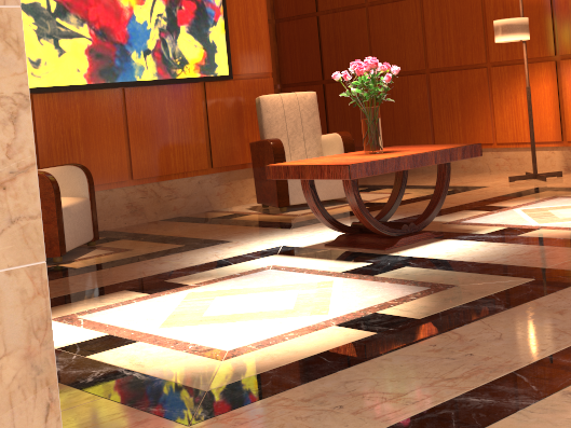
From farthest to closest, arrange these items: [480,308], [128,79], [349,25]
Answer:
1. [349,25]
2. [128,79]
3. [480,308]

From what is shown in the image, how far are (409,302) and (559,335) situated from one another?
874mm

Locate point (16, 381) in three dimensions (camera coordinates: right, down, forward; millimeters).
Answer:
(-608, 376, 2256)

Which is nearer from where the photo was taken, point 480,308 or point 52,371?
point 52,371

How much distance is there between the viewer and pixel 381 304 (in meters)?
4.17

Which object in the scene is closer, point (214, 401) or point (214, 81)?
point (214, 401)

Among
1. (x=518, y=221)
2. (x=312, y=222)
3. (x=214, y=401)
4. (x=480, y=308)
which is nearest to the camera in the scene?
(x=214, y=401)

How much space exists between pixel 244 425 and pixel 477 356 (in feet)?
2.90

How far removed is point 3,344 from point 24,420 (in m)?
0.19

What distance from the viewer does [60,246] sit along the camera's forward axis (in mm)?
6231

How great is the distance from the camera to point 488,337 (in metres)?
3.47

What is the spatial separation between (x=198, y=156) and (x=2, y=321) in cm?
609

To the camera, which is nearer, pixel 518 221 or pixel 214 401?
pixel 214 401

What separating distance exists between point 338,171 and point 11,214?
3162mm

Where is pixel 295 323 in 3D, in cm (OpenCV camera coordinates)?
(4, 45, 398)

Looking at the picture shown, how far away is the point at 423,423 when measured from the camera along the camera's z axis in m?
2.69

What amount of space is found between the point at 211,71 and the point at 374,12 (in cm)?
280

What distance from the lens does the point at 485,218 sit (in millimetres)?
6396

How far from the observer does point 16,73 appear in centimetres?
222

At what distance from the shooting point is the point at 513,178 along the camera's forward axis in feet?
27.6

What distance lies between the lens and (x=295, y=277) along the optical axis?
4981mm

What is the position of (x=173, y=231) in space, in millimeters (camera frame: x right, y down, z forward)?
(-841, 124, 7299)

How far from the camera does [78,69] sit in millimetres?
7437
